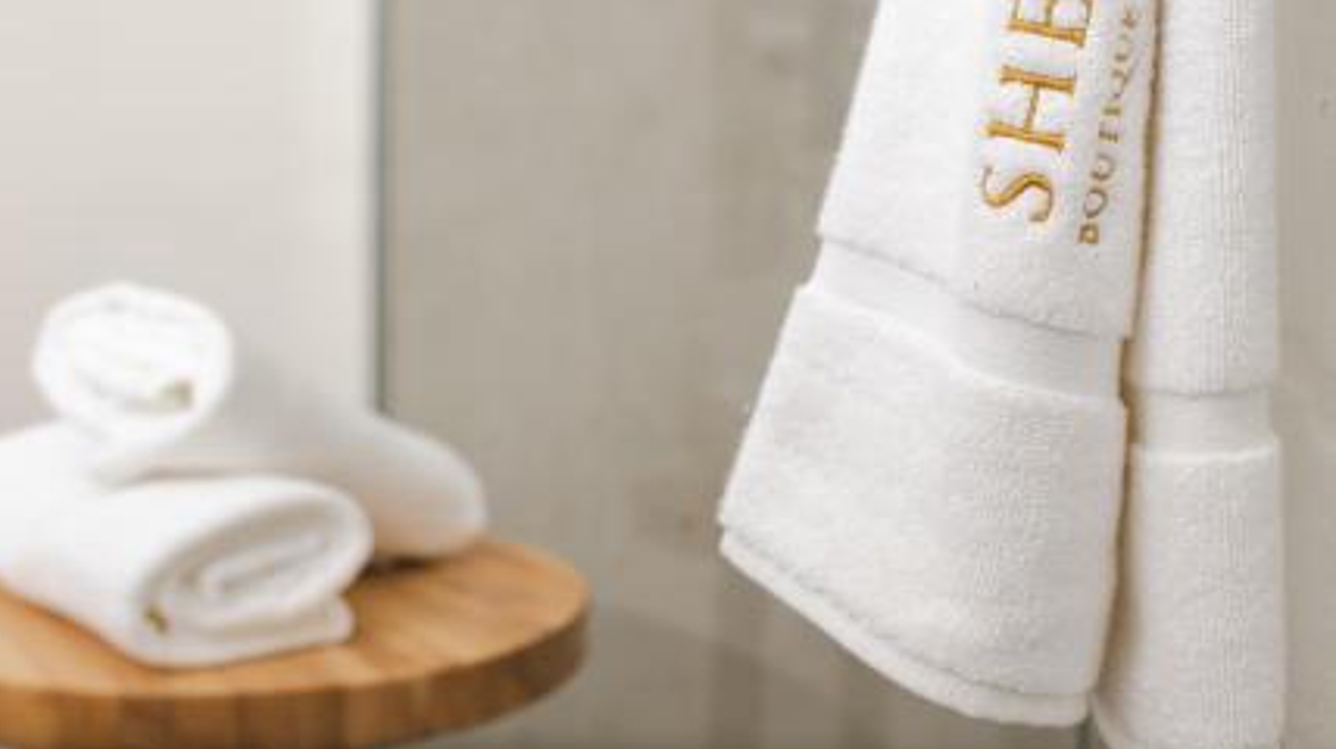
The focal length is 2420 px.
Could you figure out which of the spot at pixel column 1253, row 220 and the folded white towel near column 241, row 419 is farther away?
The folded white towel near column 241, row 419.

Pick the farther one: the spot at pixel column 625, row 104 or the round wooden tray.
The spot at pixel column 625, row 104.

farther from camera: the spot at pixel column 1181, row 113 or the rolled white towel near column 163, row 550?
The rolled white towel near column 163, row 550.

